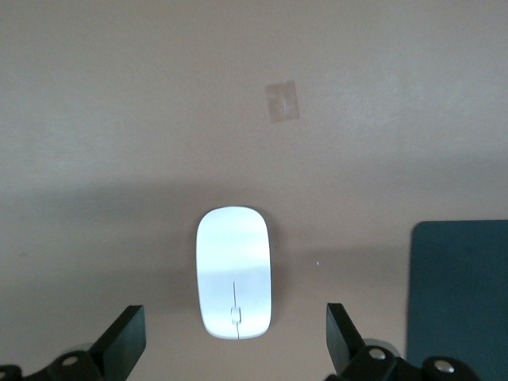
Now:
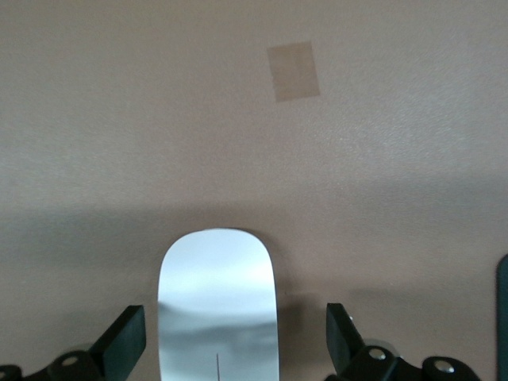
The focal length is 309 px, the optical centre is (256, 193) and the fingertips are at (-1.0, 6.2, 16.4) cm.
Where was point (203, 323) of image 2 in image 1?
[225, 266]
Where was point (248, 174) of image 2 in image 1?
[252, 170]
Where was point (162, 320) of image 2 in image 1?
[199, 268]
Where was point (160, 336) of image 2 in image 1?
[199, 278]
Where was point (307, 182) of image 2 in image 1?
[291, 175]
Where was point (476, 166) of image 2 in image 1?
[402, 164]
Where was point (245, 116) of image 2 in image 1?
[250, 132]
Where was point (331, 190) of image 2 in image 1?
[306, 181]
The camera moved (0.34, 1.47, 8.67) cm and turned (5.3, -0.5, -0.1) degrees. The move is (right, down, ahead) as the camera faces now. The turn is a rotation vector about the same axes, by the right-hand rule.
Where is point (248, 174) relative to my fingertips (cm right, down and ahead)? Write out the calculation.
Same point in image 1: (252, 170)
Lens distortion: small
Corrected for the turn = (252, 170) rotated by (-5.3, 0.5, 0.1) degrees = (255, 199)
Disparity in y = 199 - 174 = 25 px
Pixels from centre = 199 - 193 = 6 px
Depth = (focal length * move down - pixels from centre * move ahead) / disparity = (309 * 1.47 - 6 * 8.67) / 25 = (454.23 - 52.02) / 25 = 402.21 / 25 = 16.1 cm
Right of the camera = (x - centre x) * depth / focal length = (248 - 256) * 16.1 / 309 = -0.4 cm
Down from the camera = (y - centre y) * depth / focal length = (174 - 193) * 16.1 / 309 = -1.0 cm
From the fingertips = (right, down, depth) - fingertips = (-0.4, -1.0, 16.1) - (-1.0, 6.2, 16.4) = (0.6, -7.2, -0.3) cm
Between the fingers? no
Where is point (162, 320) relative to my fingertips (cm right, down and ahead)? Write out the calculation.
Same point in image 1: (199, 268)
Lens distortion: small
Corrected for the turn = (199, 268) rotated by (-5.3, 0.5, 0.1) degrees = (200, 299)
Disparity in x = 200 - 162 = 38 px
Pixels from centre = 200 - 256 = -56 px
Depth = (focal length * move right - pixels from centre * move ahead) / disparity = (309 * 0.34 - (-56) * 8.67) / 38 = (105.06 - (-485.52)) / 38 = 590.58 / 38 = 15.5 cm
Right of the camera = (x - centre x) * depth / focal length = (162 - 256) * 15.5 / 309 = -4.7 cm
Down from the camera = (y - centre y) * depth / focal length = (320 - 193) * 15.5 / 309 = 6.4 cm
From the fingertips = (right, down, depth) - fingertips = (-4.7, 6.4, 15.5) - (-1.0, 6.2, 16.4) = (-3.7, 0.2, -0.9) cm
Between the fingers? maybe
